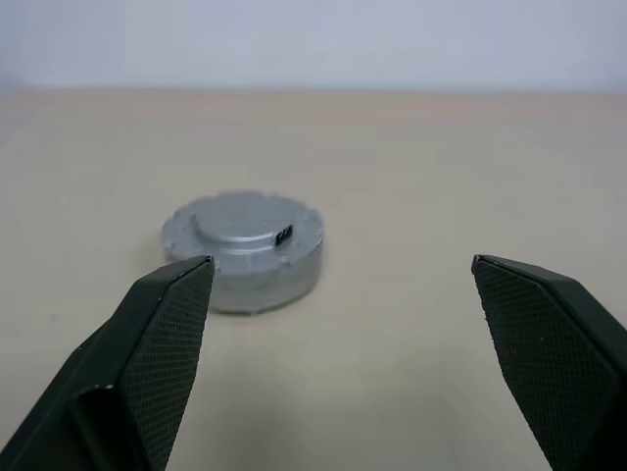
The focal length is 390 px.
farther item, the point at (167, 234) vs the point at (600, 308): The point at (167, 234)
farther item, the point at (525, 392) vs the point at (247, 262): The point at (247, 262)
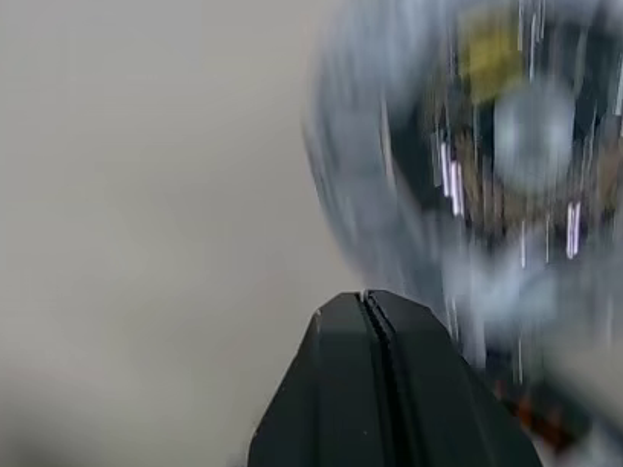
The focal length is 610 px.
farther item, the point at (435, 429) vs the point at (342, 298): The point at (342, 298)
